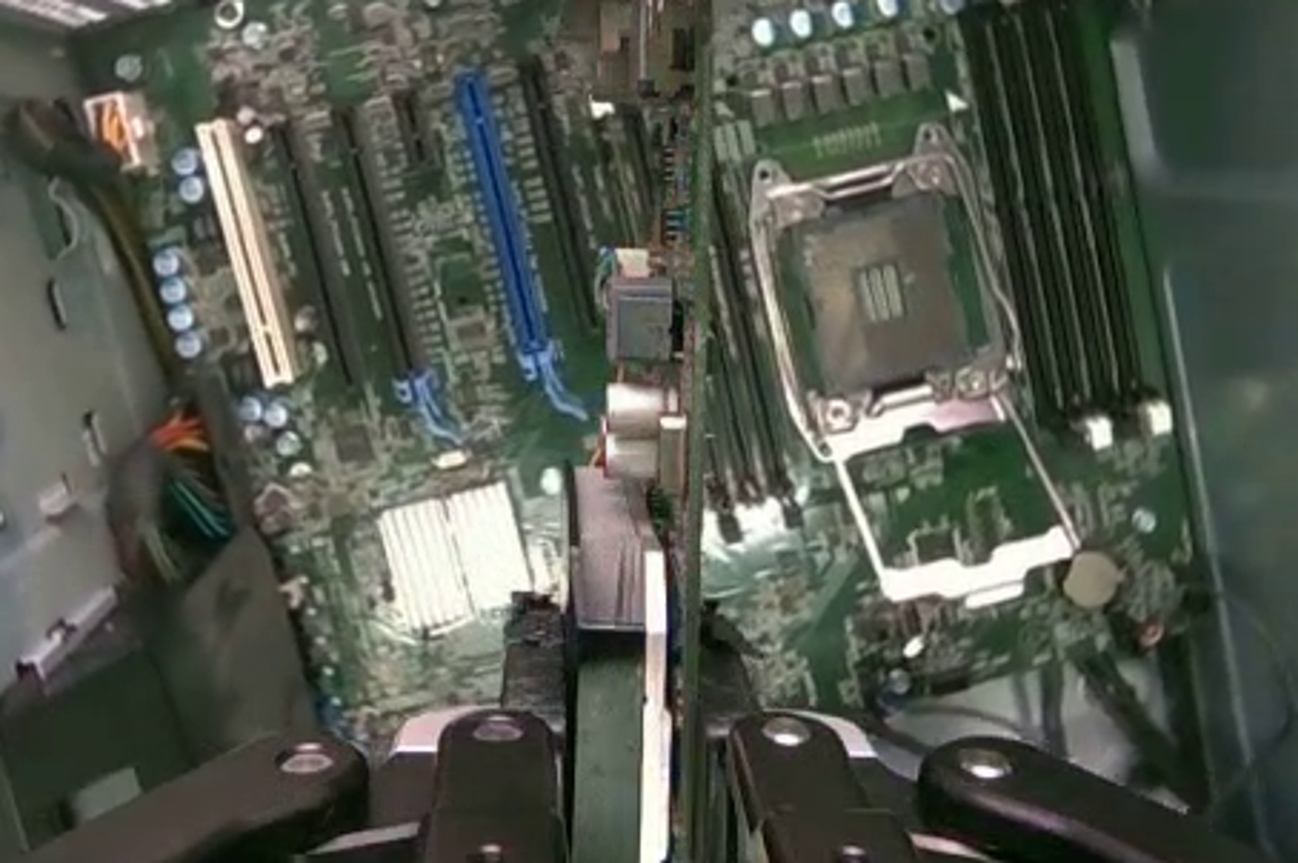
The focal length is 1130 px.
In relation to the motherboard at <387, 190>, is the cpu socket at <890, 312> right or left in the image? right
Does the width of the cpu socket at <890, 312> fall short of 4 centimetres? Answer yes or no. no
